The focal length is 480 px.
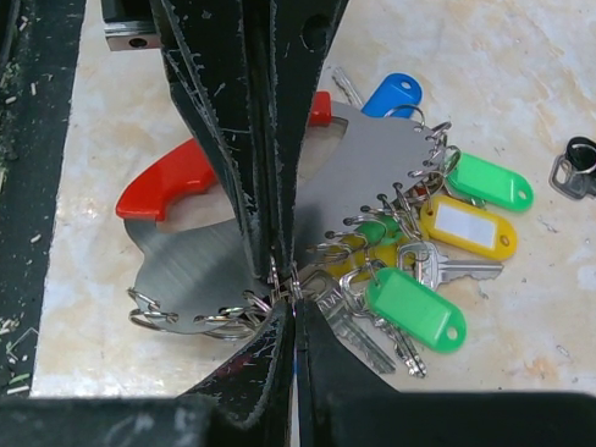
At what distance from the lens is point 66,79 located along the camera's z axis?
25.6 centimetres

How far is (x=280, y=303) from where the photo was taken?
0.464 feet

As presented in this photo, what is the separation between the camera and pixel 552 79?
0.274 m

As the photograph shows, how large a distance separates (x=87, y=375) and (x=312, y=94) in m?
0.135

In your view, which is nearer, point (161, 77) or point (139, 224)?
point (139, 224)

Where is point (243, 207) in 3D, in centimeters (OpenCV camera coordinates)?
(-1.6, -0.5, 14.6)

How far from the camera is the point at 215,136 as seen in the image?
13.5cm

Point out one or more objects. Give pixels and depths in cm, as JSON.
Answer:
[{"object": "ringed metal plate", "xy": [349, 175], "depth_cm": 19.8}]

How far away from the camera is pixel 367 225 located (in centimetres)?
19.2

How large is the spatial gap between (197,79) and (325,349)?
7.3 cm

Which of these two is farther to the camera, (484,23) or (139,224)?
(484,23)

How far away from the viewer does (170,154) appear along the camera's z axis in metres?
0.211

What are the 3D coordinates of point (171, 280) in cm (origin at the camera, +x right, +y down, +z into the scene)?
(-4.5, 2.0, 17.2)

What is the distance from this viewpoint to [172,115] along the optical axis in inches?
9.23

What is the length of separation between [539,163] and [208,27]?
200 millimetres

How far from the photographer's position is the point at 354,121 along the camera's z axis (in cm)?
21.9

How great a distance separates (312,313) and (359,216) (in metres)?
0.065

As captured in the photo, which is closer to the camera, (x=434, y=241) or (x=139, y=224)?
(x=139, y=224)
